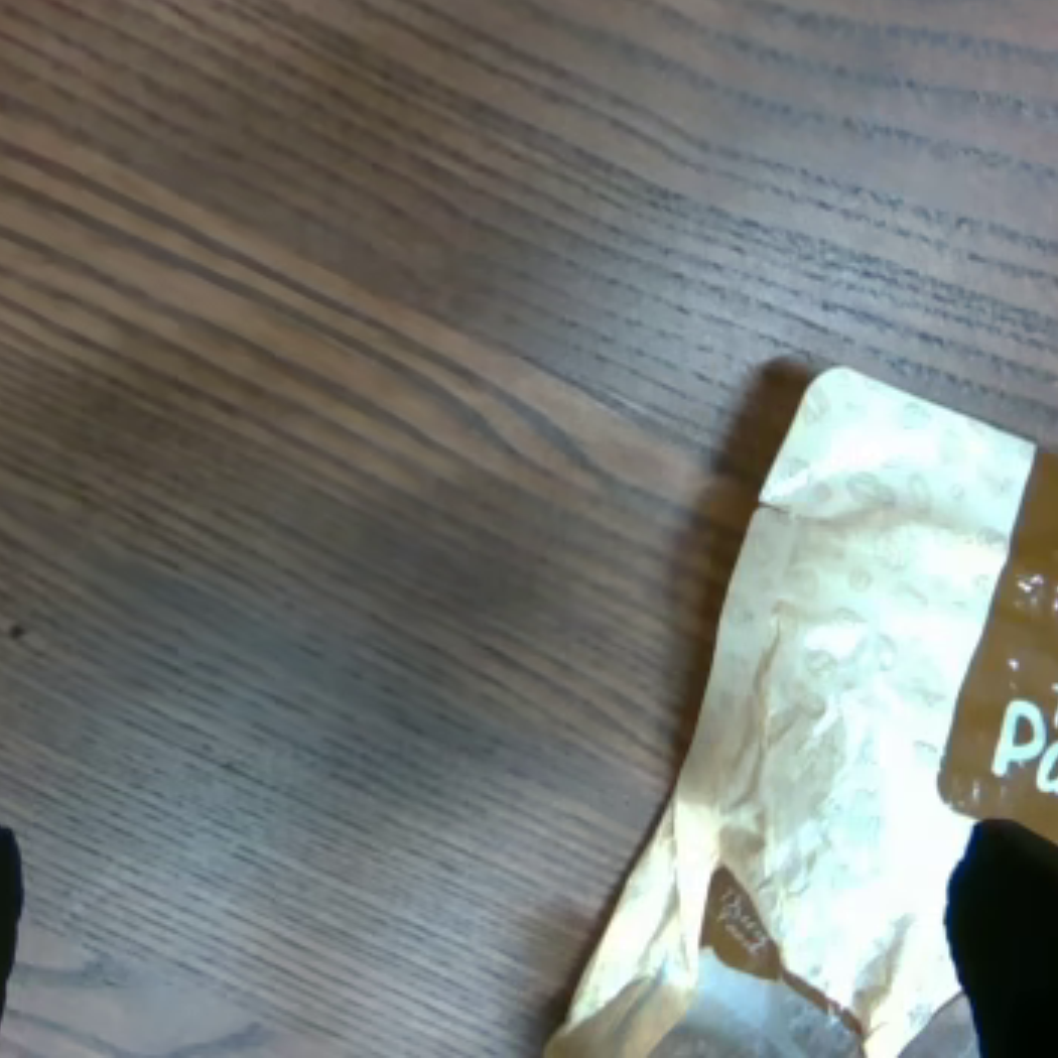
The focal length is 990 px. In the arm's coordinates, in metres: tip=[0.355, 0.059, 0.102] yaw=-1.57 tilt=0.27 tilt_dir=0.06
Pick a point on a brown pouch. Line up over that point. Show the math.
Brown pouch: at (1017, 651)
Going straight down, the gripper lands at: (477, 581)
Offset right in the image ≈ 0.096 m
Offset up in the image ≈ -0.003 m
Image right, in the arm's axes = (cos(yaw), sin(yaw)) = (cos(-1.57), sin(-1.57)) = (0.001, -1.000)
Image up, in the arm's axes = (-sin(yaw), cos(yaw)) = (1.000, 0.001)
Move = offset right × image right + offset up × image up = 0.096 × (0.001, -1.000) + (-0.003) × (1.000, 0.001) = (-0.003, -0.096) m
Target = tip + move = (0.355, 0.059) + (-0.003, -0.096) = (0.352, -0.037) m
Distance to move = √((-0.003)² + (-0.096)²) = 0.096 m
Lined up already (within 0.02 m)? 0.096 ≥ 0.02, so no
